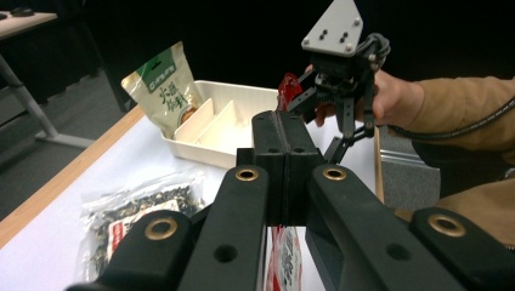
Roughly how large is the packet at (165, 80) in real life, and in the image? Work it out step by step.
Physical span ~ 12.5 cm
Edge pixels: (148, 60), (192, 112)
Apparent span = sqrt((192 - 148)**2 + (112 - 60)**2) = 68 px
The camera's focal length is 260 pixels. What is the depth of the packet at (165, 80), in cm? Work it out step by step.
Depth = focal length * physical span / apparent span = 260 * 12.5 / 68 = 47.8 cm
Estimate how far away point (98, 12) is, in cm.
124.5
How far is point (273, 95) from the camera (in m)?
0.485
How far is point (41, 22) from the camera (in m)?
1.189
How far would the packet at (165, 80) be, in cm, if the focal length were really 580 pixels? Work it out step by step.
Depth = focal length * physical span / apparent span = 580 * 12.5 / 68 = 106.6 cm
